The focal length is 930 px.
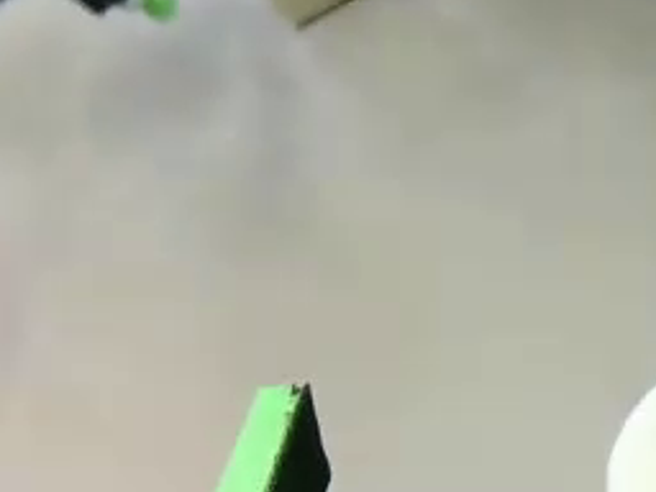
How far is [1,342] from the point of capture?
689 millimetres

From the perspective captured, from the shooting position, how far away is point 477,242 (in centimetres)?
56.6

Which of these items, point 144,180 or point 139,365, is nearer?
point 139,365

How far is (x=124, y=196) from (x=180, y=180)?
5.3 cm

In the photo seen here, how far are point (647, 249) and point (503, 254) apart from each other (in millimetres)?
86

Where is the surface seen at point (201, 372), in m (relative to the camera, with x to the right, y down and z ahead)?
(-0.082, 0.081, 0.592)

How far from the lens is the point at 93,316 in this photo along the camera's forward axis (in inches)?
26.20

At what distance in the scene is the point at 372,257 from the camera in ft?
1.947

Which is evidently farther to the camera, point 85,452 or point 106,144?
point 106,144

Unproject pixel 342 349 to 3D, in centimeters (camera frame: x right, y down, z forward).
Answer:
(0.7, 6.2, 55.6)

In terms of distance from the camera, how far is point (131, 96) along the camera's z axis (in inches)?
32.23

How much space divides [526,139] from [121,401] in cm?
31.8

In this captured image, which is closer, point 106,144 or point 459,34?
point 459,34

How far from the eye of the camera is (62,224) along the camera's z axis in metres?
0.747

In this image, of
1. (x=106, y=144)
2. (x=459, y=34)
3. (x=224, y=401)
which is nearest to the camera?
(x=224, y=401)

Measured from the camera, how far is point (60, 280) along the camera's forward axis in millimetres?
704

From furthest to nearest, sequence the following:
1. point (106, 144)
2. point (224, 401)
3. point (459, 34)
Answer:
point (106, 144), point (459, 34), point (224, 401)

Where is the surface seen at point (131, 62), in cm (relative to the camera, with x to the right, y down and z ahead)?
(-18.7, -16.6, 85.4)

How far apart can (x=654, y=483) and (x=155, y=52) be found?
2.179 ft

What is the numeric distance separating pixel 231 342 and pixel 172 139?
0.227m

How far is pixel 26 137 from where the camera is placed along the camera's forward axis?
853mm

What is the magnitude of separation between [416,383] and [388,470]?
0.178 ft

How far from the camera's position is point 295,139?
0.695 meters
